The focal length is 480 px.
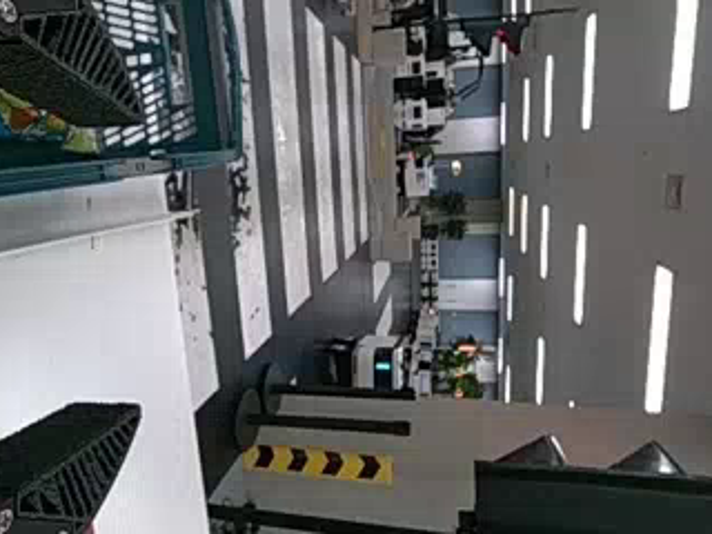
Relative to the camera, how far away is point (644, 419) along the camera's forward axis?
9.144 ft

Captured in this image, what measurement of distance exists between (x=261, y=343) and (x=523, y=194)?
8905 millimetres

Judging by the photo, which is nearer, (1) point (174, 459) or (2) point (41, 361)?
(2) point (41, 361)

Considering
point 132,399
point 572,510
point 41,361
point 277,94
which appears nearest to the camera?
point 41,361

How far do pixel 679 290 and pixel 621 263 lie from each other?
119.1cm

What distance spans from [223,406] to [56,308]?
2065mm

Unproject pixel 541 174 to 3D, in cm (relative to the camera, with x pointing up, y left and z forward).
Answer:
(159.5, -317.7, 851.5)

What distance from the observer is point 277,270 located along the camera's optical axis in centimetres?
310.2

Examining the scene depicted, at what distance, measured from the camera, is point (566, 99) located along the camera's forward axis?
6788 mm

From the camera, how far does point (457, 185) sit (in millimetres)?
12921

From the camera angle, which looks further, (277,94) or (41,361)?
(277,94)

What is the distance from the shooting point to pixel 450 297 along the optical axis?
1324.6 cm

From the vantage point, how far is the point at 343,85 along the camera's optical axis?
507.0cm

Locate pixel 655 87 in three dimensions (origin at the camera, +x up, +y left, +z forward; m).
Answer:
(1.422, -2.359, 3.954)

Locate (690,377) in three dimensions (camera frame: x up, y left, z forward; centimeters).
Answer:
(-74.6, -225.6, 340.5)

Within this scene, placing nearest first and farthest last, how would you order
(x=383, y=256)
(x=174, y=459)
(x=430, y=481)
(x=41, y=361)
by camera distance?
(x=41, y=361) → (x=174, y=459) → (x=430, y=481) → (x=383, y=256)

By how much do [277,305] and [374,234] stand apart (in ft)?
12.403

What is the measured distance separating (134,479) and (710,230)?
11.954 feet

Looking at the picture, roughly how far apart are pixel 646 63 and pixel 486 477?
3988 millimetres

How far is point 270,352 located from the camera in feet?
9.773

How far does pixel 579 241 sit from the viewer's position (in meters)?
6.072

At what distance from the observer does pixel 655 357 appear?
12.903 ft

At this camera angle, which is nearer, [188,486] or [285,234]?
[188,486]
